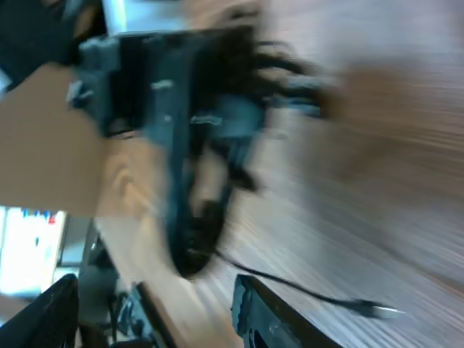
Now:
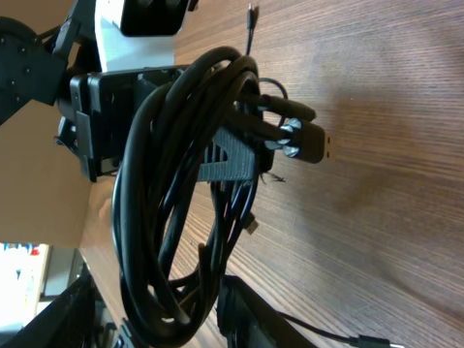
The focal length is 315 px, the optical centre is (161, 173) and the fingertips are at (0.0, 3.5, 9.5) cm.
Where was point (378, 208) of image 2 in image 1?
[380, 178]
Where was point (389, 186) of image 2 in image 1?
[393, 156]
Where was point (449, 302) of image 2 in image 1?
[443, 269]
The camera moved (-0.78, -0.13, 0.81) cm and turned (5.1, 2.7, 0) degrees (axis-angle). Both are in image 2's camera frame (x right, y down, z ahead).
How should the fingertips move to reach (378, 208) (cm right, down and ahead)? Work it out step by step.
Same point in image 1: (380, 178)
Lens distortion: small
Corrected for the turn = (380, 178) rotated by (-5.1, -2.7, 0) degrees = (360, 206)
Parallax in x = 360 - 378 = -18 px
Pixels from centre = 360 - 161 = 199 px
Depth = (focal length * move right - pixels from centre * move ahead) / parallax = (315 * (-0.78) - 199 * 0.81) / (-18) = (-245.7 - 161.19) / (-18) = -406.89 / (-18) = 22.6 cm
Right of the camera ≈ 15.7 cm
Down from the camera ≈ 2.6 cm
Offset = (right, down, depth) - fingertips = (15.7, 2.6, 22.6) - (0.0, 3.5, 9.5) = (15.7, -0.9, 13.1) cm
Between the fingers? no
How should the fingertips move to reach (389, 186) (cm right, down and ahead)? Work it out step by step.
Same point in image 1: (393, 156)
Lens distortion: small
Corrected for the turn = (393, 156) rotated by (-5.1, -2.7, 0) degrees = (371, 184)
Parallax in x = 371 - 389 = -18 px
Pixels from centre = 371 - 161 = 210 px
Depth = (focal length * move right - pixels from centre * move ahead) / parallax = (315 * (-0.78) - 210 * 0.81) / (-18) = (-245.7 - 170.1) / (-18) = -415.8 / (-18) = 23.1 cm
Right of the camera ≈ 16.9 cm
Down from the camera ≈ 1.0 cm
Offset = (right, down, depth) - fingertips = (16.9, 1.0, 23.1) - (0.0, 3.5, 9.5) = (16.9, -2.5, 13.6) cm
Between the fingers? no
